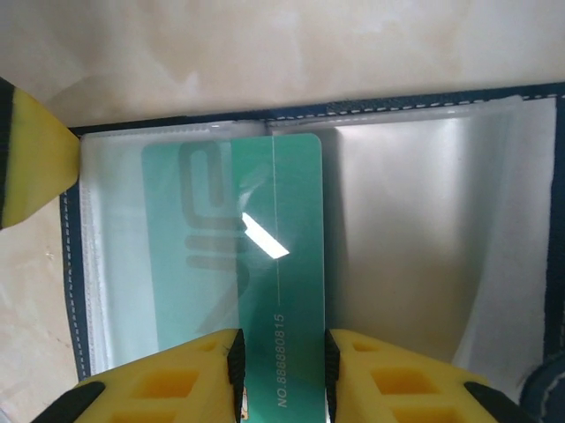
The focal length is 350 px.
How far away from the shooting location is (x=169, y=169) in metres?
0.11

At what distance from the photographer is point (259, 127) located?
0.329 feet

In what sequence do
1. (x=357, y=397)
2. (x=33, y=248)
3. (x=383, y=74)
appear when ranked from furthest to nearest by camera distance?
1. (x=33, y=248)
2. (x=383, y=74)
3. (x=357, y=397)

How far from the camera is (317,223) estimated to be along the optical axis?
3.42 inches

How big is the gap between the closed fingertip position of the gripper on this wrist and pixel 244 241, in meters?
0.03

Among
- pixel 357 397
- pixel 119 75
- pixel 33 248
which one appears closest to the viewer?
pixel 357 397

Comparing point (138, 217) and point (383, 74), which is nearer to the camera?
point (383, 74)

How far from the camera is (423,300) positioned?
95mm

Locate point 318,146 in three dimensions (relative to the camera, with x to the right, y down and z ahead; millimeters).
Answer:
(9, -17, 84)

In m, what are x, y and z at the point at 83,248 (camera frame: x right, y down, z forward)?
(-0.076, 0.012, 0.131)

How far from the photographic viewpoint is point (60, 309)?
0.461ft

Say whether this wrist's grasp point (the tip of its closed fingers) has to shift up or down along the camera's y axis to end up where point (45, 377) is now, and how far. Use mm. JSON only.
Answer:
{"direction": "down", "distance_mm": 36}

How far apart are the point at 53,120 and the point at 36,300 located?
88 millimetres

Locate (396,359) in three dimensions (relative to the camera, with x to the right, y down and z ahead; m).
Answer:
(0.024, 0.030, 0.072)

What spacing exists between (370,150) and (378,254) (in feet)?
0.10

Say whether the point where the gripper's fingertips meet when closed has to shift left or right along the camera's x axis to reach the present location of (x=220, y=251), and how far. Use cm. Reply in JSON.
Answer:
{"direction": "left", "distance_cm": 1.9}

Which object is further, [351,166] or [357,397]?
[351,166]

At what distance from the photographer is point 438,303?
0.09m

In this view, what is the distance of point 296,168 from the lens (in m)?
0.09

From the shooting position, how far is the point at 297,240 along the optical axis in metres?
0.09

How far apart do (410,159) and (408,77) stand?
2.1cm

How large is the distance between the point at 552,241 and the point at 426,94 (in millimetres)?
47

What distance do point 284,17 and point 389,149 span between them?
0.154 feet

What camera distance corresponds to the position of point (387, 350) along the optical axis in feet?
0.25

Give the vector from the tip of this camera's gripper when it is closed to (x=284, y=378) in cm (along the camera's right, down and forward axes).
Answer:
(0.0, 0.9, 0.1)

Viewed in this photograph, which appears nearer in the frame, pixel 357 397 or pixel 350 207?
pixel 357 397

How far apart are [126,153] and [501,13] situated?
0.373 feet
